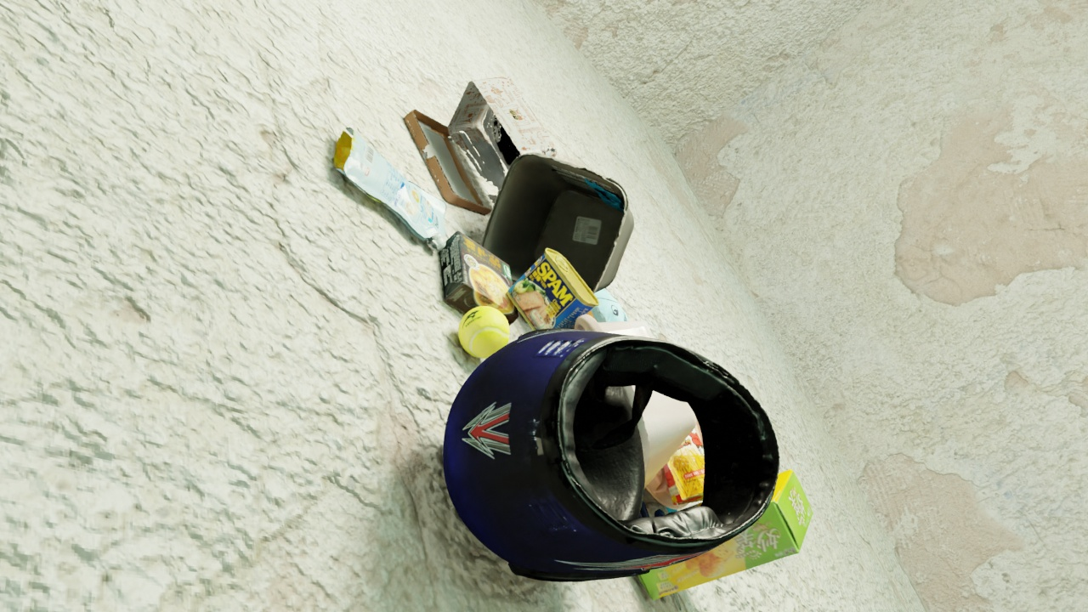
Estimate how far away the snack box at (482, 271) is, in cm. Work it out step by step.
Edges: (461, 232), (461, 312)
Real size: about 11.1 cm
Apparent size = 312 - 232 = 80 px
Focal length: about 780 px
Distance from the camera = focal length * real size / apparent size = 780 * 11.1 / 80 = 108.2 cm
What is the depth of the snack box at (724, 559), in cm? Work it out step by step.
Edges: (649, 597), (801, 485)
Real size: about 24.8 cm
Apparent size = sqrt((801 - 649)^2 + (597 - 485)^2) = 189 px
Distance from the camera = focal length * real size / apparent size = 780 * 24.8 / 189 = 102.3 cm
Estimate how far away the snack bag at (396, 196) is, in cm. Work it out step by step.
Edges: (335, 144), (446, 238)
Real size: about 19.5 cm
Apparent size = sqrt((446 - 335)^2 + (238 - 144)^2) = 145 px
Distance from the camera = focal length * real size / apparent size = 780 * 19.5 / 145 = 104.9 cm
